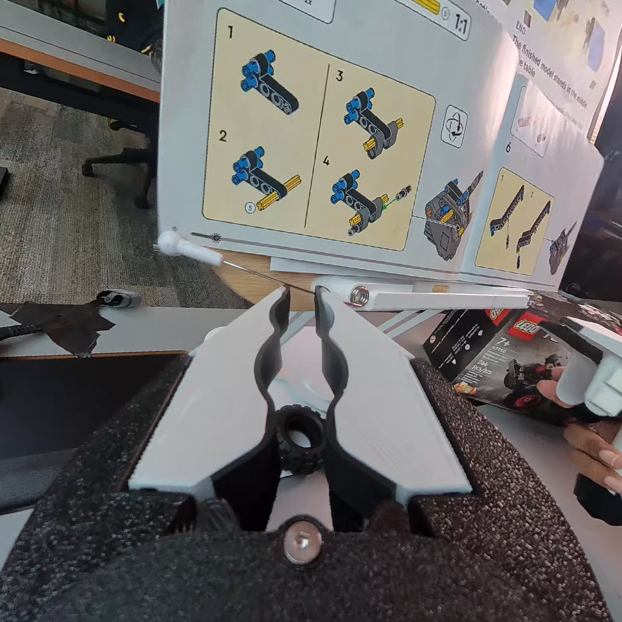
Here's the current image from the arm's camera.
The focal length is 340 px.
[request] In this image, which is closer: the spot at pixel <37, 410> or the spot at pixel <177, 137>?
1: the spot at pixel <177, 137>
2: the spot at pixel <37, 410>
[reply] 1: the spot at pixel <177, 137>
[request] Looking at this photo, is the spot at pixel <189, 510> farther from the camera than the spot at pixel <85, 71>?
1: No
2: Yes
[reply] 1: No
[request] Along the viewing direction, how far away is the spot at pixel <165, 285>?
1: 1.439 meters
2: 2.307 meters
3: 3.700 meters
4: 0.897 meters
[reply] 1: 1.439 meters
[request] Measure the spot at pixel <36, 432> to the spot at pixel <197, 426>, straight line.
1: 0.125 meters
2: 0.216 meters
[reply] 2: 0.216 meters
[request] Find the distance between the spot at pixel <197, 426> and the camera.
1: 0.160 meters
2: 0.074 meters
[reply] 2: 0.074 meters
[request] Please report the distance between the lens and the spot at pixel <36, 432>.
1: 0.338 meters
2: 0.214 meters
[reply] 2: 0.214 meters
